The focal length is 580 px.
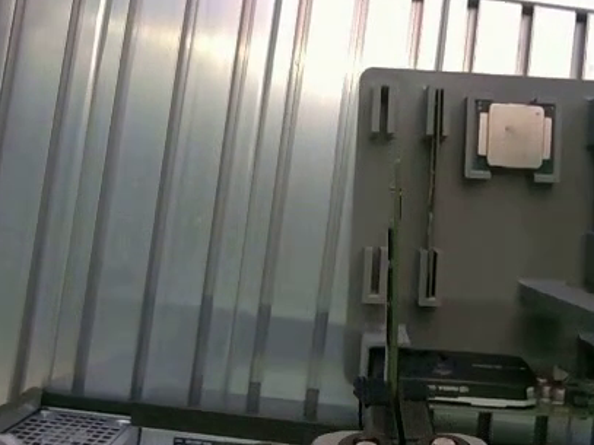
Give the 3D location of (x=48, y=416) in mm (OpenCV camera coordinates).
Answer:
(-159, 125, 400)

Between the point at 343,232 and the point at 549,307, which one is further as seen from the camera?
the point at 343,232

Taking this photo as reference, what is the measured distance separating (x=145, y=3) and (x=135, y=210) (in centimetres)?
14.7

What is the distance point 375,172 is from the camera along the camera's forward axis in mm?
387

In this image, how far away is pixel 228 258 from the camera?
404mm

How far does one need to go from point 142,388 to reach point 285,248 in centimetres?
13.4

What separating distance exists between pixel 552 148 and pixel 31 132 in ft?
1.173

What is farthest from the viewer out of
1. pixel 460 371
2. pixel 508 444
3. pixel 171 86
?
pixel 171 86

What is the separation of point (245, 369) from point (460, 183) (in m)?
0.193

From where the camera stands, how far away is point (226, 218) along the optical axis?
0.405 meters

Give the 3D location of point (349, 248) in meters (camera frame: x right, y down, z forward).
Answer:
(0.037, 0.018, 0.395)

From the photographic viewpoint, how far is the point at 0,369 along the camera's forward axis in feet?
1.363

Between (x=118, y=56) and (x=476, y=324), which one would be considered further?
(x=118, y=56)

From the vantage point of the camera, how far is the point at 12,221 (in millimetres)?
416

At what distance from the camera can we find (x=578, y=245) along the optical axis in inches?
14.68

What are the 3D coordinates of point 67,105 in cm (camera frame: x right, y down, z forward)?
(-15.8, -8.2, 41.5)

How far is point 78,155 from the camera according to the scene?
0.413 metres

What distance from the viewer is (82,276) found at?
0.412 m

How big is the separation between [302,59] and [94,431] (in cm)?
27.6

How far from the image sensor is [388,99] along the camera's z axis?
37.4cm

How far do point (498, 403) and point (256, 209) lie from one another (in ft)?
0.651

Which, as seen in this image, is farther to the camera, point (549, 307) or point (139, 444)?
point (139, 444)

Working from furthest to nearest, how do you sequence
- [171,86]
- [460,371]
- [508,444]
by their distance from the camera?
[171,86] → [508,444] → [460,371]
